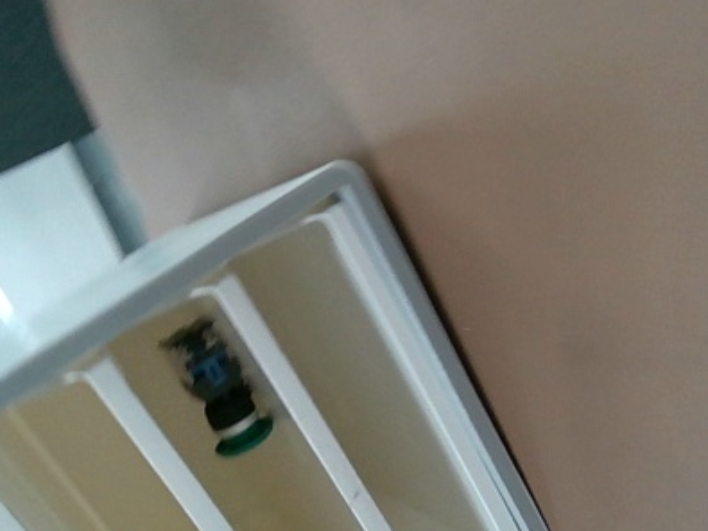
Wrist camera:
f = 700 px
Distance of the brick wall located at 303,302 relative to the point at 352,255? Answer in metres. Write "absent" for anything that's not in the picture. absent
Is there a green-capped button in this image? yes
